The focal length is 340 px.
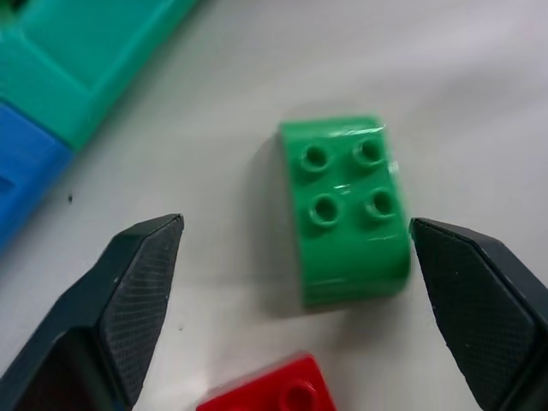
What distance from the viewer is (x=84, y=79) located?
10.3 centimetres

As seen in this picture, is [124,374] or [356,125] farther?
[356,125]

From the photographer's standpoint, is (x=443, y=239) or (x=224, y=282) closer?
(x=443, y=239)

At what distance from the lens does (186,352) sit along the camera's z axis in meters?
0.105

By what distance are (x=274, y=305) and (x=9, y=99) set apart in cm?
9.7

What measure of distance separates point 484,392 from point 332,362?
4.3cm

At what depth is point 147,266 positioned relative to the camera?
7.3cm

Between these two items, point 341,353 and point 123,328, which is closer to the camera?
point 123,328

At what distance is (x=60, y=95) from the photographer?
0.328 feet

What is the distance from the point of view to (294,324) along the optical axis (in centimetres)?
10.6

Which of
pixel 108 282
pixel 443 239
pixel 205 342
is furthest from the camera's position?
pixel 205 342

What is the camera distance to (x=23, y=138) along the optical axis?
3.77 inches

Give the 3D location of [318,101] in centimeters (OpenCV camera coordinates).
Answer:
(1.7, -4.0, 12.9)

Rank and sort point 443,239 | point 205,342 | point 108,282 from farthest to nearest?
point 205,342
point 443,239
point 108,282

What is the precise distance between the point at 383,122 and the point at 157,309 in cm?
9.8

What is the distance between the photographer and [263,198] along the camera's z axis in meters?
0.120

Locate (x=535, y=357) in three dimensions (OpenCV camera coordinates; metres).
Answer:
(0.045, 0.026, 0.058)

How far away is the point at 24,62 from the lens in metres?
0.093

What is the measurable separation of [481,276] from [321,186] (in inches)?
1.94

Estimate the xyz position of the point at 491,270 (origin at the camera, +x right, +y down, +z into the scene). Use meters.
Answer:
(0.044, 0.013, 0.067)

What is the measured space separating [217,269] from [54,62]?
0.261ft

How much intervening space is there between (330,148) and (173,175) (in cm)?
5.8

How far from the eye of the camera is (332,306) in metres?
0.108
